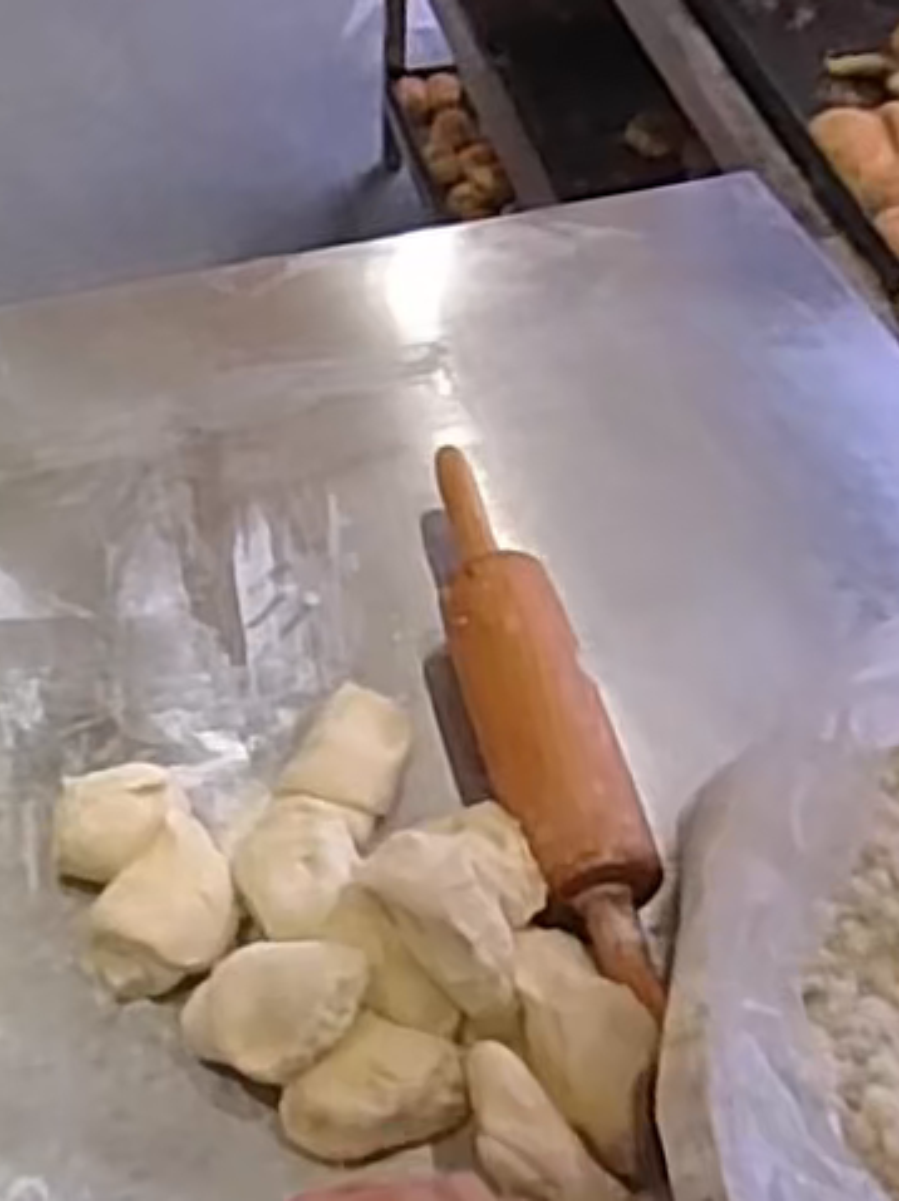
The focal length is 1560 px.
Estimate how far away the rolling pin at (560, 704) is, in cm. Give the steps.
Edge pixels: (437, 458), (661, 1019)
Physical size ≈ 26.1 cm
Apparent size = √((661 − 437)² + (1019 − 458)²) = 604 px
Distance = focal length × physical size / apparent size = 1560 × 26.1 / 604 = 67.4 cm
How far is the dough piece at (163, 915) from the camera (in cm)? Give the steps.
Edge pixels: (221, 851), (107, 986)
Physical size ≈ 7.0 cm
Apparent size = √((221 − 107)² + (986 − 851)²) = 177 px
Distance = focal length × physical size / apparent size = 1560 × 7.0 / 177 = 61.7 cm
